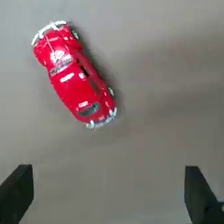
Tell me how far into the scene the car at (74, 76) sits, measured from the camera.
(A) 15.9 centimetres
(B) 24.9 centimetres
(B) 24.9 centimetres
What's the vertical misalignment between the gripper heading and the car at (74, 76), seen in the wrist cam?
(A) down by 4.7 centimetres
(B) up by 4.7 centimetres
(B) up by 4.7 centimetres
If I wanted my jaws lined up with the car at (74, 76), how far would I slide sideways?
(A) left by 4.2 centimetres
(B) right by 4.2 centimetres
(A) left by 4.2 centimetres
